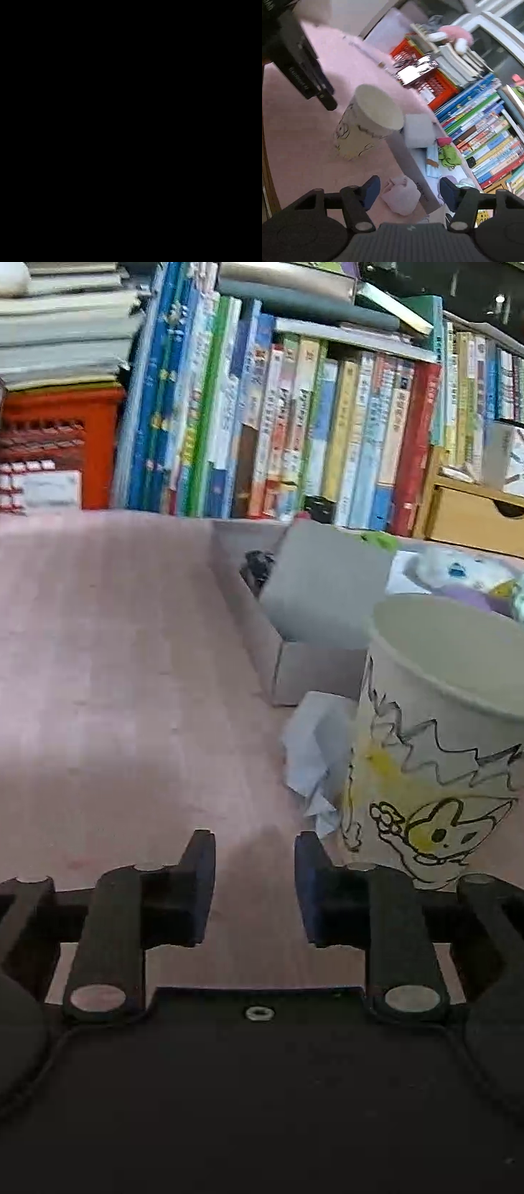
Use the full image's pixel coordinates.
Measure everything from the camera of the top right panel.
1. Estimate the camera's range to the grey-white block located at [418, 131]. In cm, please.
The camera is 31.1 cm from the grey-white block located at [418, 131].
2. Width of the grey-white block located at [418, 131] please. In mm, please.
My estimate is 60 mm.
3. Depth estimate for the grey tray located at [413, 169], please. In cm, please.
Depth: 27.3 cm.
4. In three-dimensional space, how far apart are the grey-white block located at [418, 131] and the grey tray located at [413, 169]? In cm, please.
Just about 7.6 cm.
